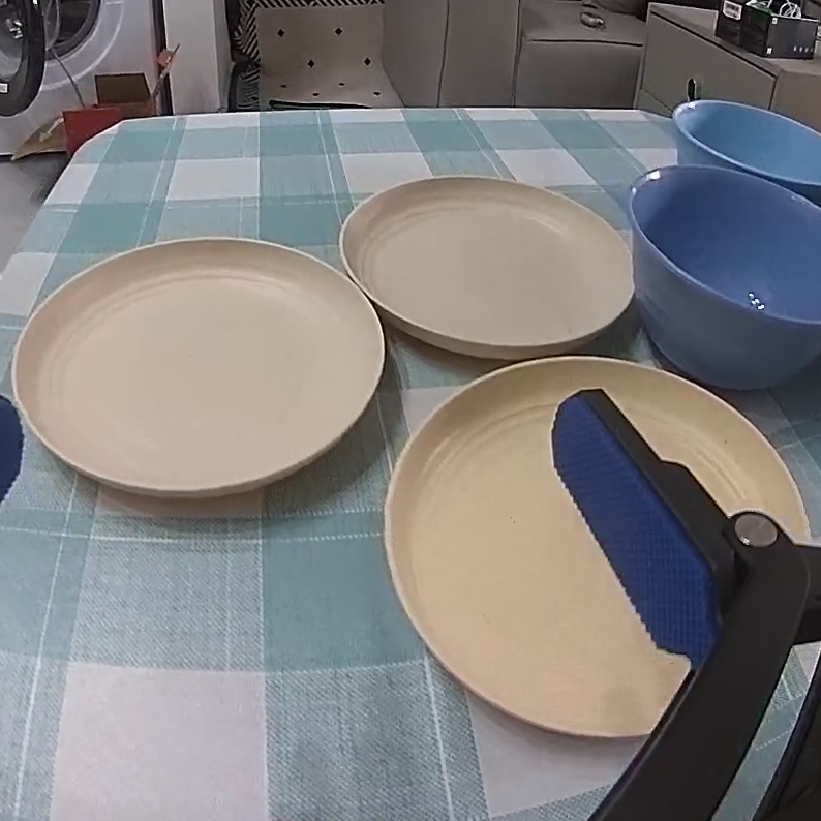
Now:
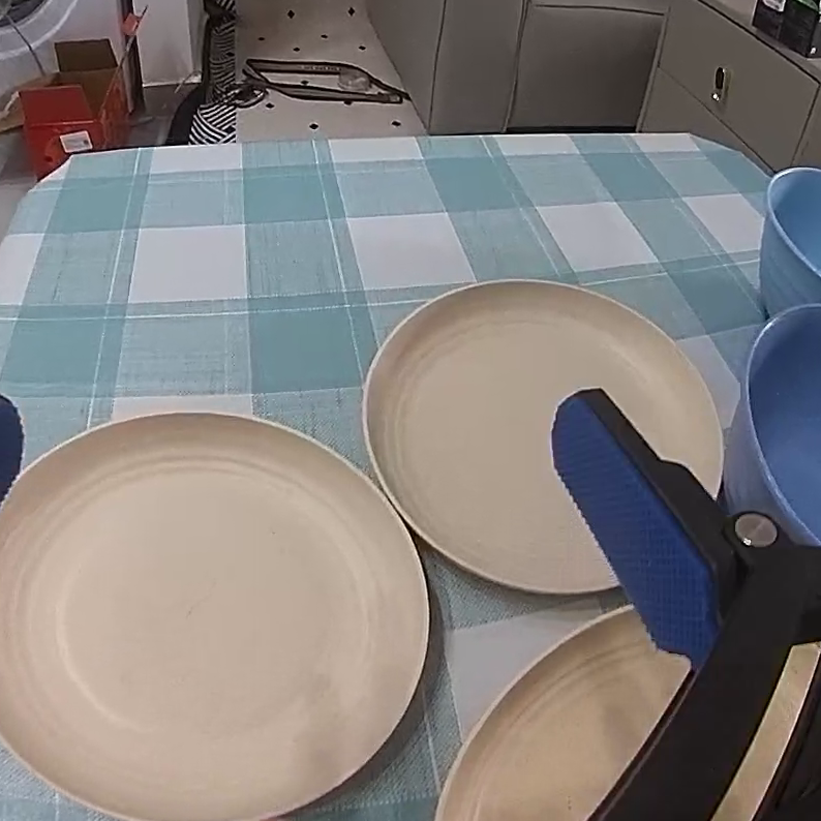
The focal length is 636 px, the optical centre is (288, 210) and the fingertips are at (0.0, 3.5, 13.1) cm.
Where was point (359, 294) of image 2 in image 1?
[345, 195]
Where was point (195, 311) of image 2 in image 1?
[218, 204]
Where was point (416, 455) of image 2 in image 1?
[381, 282]
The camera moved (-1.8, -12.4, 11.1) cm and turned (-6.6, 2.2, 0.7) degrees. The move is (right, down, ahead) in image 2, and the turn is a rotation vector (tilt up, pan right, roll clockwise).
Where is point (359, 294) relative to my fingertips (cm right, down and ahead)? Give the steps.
In image 1: (345, 195)
Lens distortion: small
Corrected for the turn = (345, 195) rotated by (6.6, -2.2, -0.7) degrees = (320, 121)
Shift in y = 121 - 294 = -173 px
Pixels from centre = 121 - 210 = -89 px
Depth = (focal length * move down - pixels from centre * move ahead) / shift = (636 * (-12.4) - (-89) * 11.1) / (-173) = (-7886.4 - (-987.9)) / (-173) = -6898.5 / (-173) = 39.9 cm
Right of the camera = (x - centre x) * depth / focal length = (359 - 288) * 39.9 / 636 = 4.5 cm
Down from the camera = (y - centre y) * depth / focal length = (294 - 210) * 39.9 / 636 = 5.3 cm
Offset = (right, down, depth) - fingertips = (4.5, 5.3, 39.9) - (0.0, 3.5, 13.1) = (4.5, 1.8, 26.8) cm
Would the fingertips close on that exact spot? no
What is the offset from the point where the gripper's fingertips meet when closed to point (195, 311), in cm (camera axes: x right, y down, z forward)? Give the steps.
In image 1: (218, 204)
Lens distortion: small
Corrected for the turn = (218, 204) rotated by (6.6, -2.2, -0.7) degrees = (192, 131)
Shift in y = 131 - 311 = -180 px
Pixels from centre = 131 - 210 = -79 px
Depth = (focal length * move down - pixels from centre * move ahead) / shift = (636 * (-12.4) - (-79) * 11.1) / (-180) = (-7886.4 - (-876.9)) / (-180) = -7009.5 / (-180) = 38.9 cm
Right of the camera = (x - centre x) * depth / focal length = (195 - 288) * 38.9 / 636 = -5.7 cm
Down from the camera = (y - centre y) * depth / focal length = (311 - 210) * 38.9 / 636 = 6.2 cm
Offset = (right, down, depth) - fingertips = (-5.7, 6.2, 38.9) - (0.0, 3.5, 13.1) = (-5.7, 2.7, 25.8) cm
Would the fingertips close on that exact spot? no
